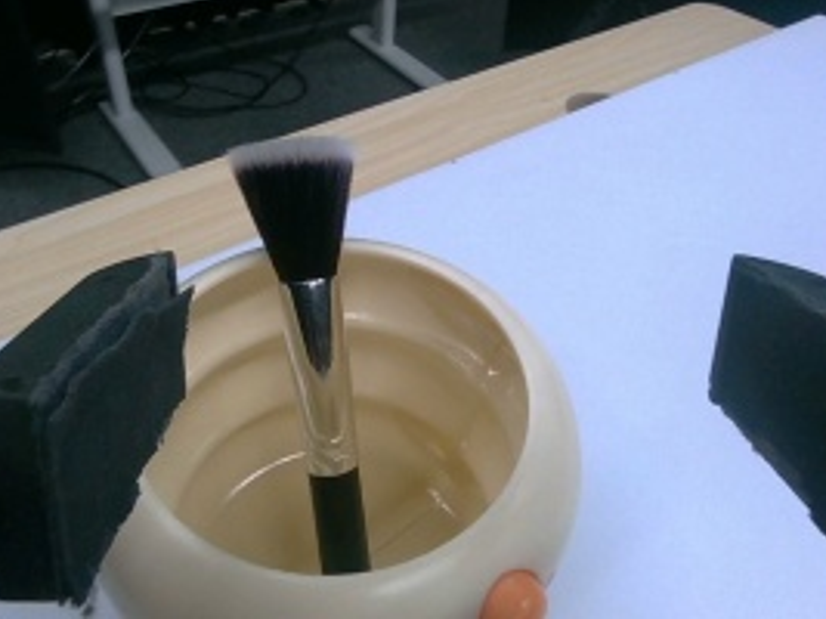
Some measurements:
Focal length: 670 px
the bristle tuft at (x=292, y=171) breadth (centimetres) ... 2.1
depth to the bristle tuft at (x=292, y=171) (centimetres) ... 14.8
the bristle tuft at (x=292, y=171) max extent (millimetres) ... 32
